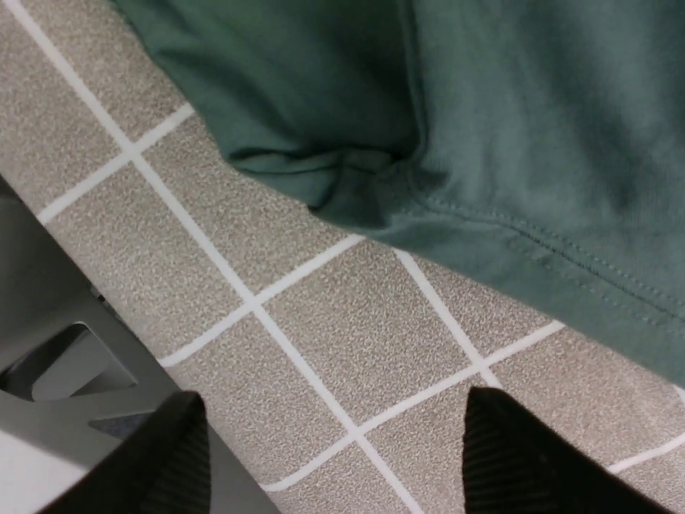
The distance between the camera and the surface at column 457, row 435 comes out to 18.1 centimetres.
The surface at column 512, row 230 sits 15.7 centimetres from the camera.
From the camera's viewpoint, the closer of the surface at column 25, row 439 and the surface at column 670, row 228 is the surface at column 670, row 228.
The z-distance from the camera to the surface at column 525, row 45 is 14.2 centimetres.
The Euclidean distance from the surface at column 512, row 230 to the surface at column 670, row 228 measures 3.7 centimetres.
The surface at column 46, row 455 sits 27.2 centimetres from the camera.
